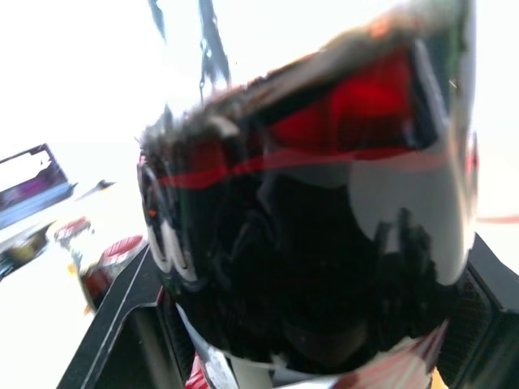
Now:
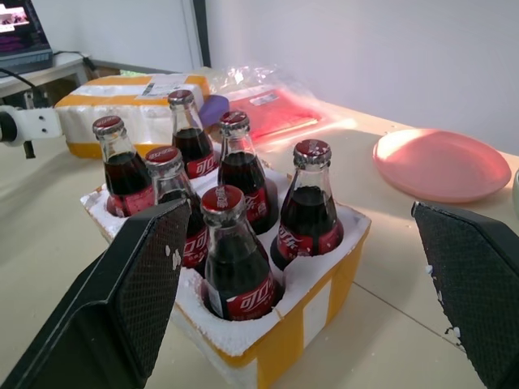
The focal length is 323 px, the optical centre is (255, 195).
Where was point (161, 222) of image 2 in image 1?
on the gripper
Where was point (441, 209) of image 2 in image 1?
on the gripper
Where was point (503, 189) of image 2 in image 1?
out of view
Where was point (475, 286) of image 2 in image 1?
on the gripper
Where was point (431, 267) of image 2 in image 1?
on the gripper
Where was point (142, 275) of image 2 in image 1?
on the gripper
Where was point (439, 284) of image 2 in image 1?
on the gripper
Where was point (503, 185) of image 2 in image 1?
out of view
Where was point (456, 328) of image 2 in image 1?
on the gripper
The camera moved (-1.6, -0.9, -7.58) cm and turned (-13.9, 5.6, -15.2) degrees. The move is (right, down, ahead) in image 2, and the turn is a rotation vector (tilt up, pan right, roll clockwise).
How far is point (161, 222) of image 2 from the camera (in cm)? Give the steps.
Match in image 1: it moves with the camera, so can't triangulate
Depth ~ 7.8 cm
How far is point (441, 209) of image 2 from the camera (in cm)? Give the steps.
Match in image 1: it moves with the camera, so can't triangulate
Depth ~ 8.8 cm
